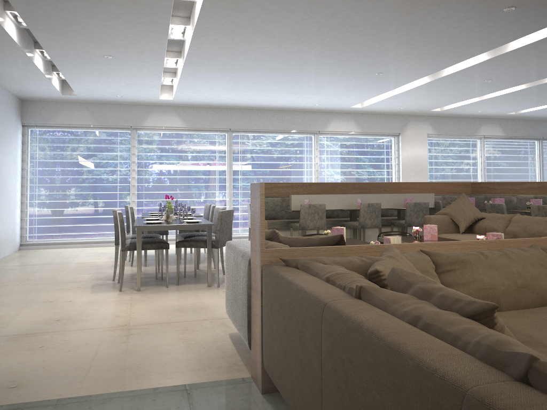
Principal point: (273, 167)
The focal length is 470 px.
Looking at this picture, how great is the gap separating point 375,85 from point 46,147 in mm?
5624

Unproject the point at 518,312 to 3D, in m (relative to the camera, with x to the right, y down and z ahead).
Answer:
(1.13, 0.67, 2.18)

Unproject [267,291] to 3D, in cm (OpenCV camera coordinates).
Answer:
(-3, 56, 213)

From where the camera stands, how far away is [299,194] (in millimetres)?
2345

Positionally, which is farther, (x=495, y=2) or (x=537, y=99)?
(x=537, y=99)

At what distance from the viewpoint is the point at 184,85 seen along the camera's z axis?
6.88m

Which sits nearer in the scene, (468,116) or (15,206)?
(15,206)

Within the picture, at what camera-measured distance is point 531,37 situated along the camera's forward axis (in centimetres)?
499

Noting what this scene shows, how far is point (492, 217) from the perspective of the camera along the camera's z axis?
8.64ft

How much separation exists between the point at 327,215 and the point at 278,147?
6888mm

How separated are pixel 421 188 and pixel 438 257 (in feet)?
1.32

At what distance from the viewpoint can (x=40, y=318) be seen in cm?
359

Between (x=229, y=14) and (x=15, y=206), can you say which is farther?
(x=15, y=206)

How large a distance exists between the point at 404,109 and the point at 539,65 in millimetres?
3299

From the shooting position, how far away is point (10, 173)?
7306mm

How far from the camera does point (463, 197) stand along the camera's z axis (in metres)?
2.59

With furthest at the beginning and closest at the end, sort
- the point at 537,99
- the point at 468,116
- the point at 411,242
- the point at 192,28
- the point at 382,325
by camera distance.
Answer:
the point at 468,116 → the point at 537,99 → the point at 192,28 → the point at 411,242 → the point at 382,325

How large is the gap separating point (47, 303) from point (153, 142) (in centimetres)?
483

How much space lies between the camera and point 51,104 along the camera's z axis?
8.04 meters

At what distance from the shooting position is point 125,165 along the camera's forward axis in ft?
27.8

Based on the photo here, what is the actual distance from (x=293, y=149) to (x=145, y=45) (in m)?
4.76

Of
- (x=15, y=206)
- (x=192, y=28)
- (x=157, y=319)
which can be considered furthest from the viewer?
(x=15, y=206)

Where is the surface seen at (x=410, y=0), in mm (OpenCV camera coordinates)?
(1113, -1362, 3835)
